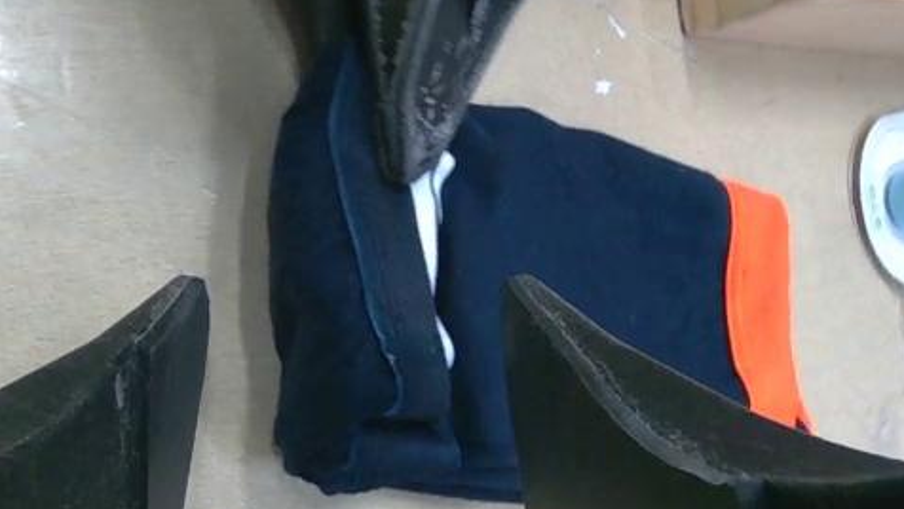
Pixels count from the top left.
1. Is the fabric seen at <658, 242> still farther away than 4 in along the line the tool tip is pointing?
Nope.
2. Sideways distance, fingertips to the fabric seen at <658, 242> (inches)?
right 3.3
